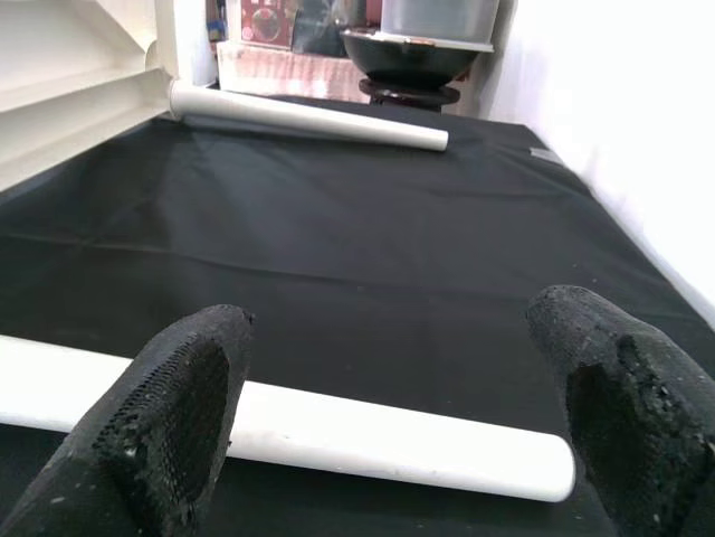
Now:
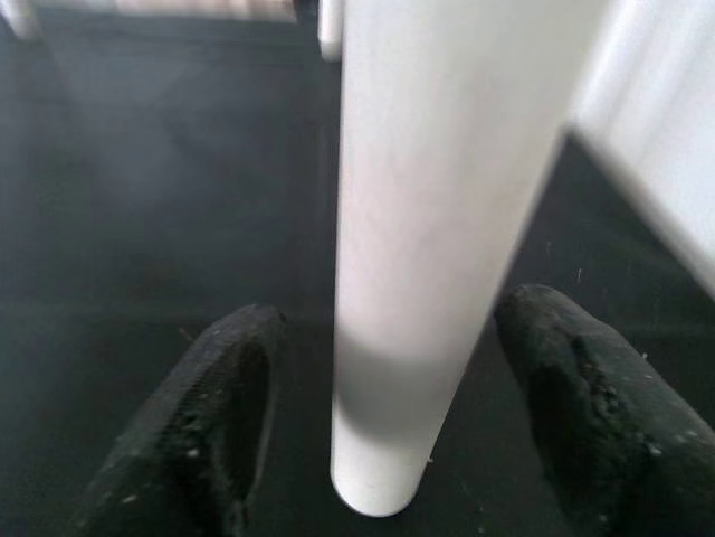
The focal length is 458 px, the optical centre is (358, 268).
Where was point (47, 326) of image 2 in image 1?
[324, 266]
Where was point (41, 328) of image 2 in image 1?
[322, 266]
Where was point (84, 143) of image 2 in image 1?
[296, 186]
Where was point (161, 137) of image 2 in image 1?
[339, 186]
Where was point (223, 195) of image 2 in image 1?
[388, 218]
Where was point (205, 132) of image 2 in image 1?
[364, 185]
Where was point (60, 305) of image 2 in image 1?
[326, 259]
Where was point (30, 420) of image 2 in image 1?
[336, 298]
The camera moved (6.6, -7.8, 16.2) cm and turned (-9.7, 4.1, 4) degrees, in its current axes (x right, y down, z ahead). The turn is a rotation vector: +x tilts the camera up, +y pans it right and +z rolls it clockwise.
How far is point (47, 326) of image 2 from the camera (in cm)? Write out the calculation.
Match in image 1: (324, 266)
Lens distortion: small
With the camera's turn undone = (324, 266) rotated by (9.7, -4.1, -4) degrees = (287, 191)
Shift in x = 287 − 47 = 240 px
Pixels from centre = 287 − 358 = -71 px
Depth = (focal length × move right − pixels from centre × move ahead) ÷ shift = (458 × 6.6 − (-71) × 16.2) ÷ 240 = (3022.8 − (-1150.2)) ÷ 240 = 4173 ÷ 240 = 17.4 cm
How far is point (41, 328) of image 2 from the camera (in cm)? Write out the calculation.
Match in image 1: (322, 266)
Lens distortion: small
With the camera's turn undone = (322, 266) rotated by (9.7, -4.1, -4) degrees = (285, 191)
Shift in x = 285 − 41 = 244 px
Pixels from centre = 285 − 358 = -73 px
Depth = (focal length × move right − pixels from centre × move ahead) ÷ shift = (458 × 6.6 − (-73) × 16.2) ÷ 244 = (3022.8 − (-1182.6)) ÷ 244 = 4205.4 ÷ 244 = 17.2 cm
